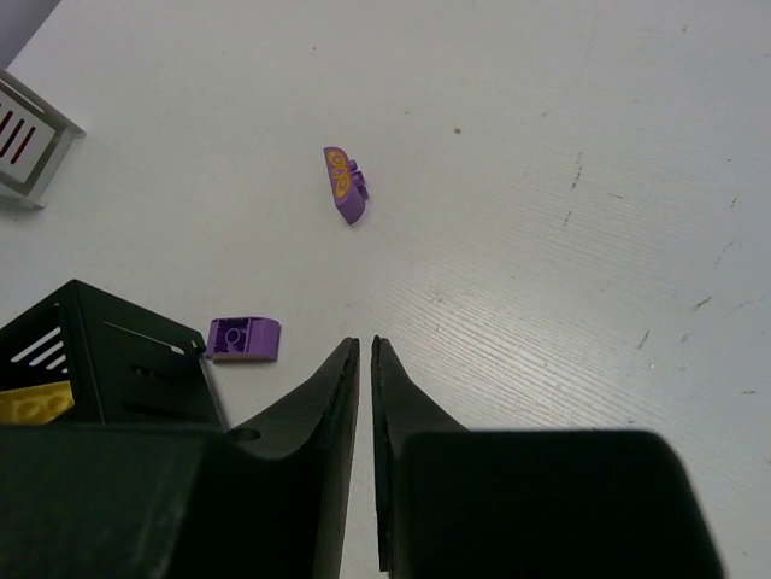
Q1. In which direction and by how much should the end effector translate sideways to align with the yellow lego at <36, 404>? In inches, please. Round it.
A1. left: 9

Q2. Q: lateral offset of the purple lego at <236, 338> from the end effector's fingertips. In inches, please. Round it.
A2. left: 5

Q3. Compute the distance along the gripper's forward axis from the finger tips to the yellow lego at <36, 404>. In inches, please. Round it.
A3. 2

